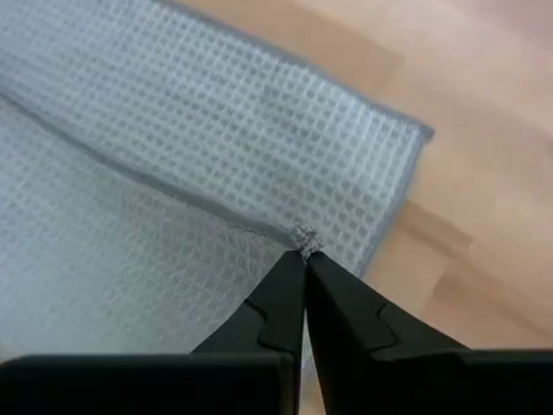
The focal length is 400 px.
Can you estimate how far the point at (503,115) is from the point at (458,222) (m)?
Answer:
0.068 m
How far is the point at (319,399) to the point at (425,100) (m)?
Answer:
0.171 m
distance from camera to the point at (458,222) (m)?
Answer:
0.214 m
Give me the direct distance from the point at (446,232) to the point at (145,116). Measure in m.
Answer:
0.182 m
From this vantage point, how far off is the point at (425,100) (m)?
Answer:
0.229 m
